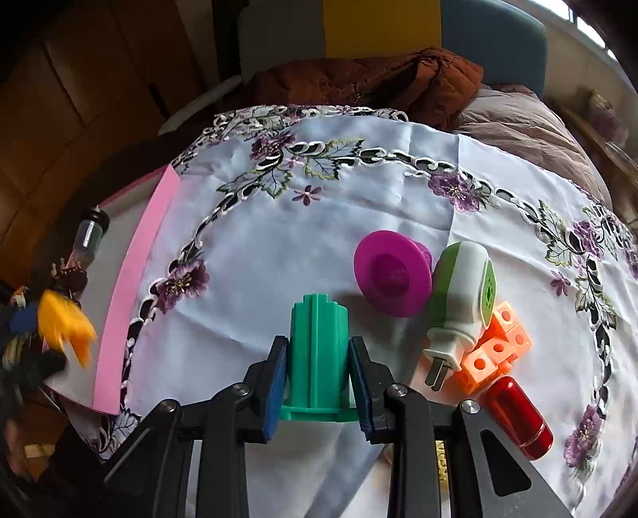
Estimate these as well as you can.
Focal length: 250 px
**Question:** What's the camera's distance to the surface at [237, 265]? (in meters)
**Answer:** 0.192 m

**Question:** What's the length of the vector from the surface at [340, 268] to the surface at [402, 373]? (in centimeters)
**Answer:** 8.7 cm

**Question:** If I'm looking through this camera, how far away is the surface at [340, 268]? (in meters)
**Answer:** 0.181 m

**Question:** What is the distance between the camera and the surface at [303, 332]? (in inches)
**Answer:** 4.3 in

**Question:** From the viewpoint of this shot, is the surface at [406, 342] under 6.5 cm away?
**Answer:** no

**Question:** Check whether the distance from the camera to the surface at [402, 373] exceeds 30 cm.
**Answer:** no

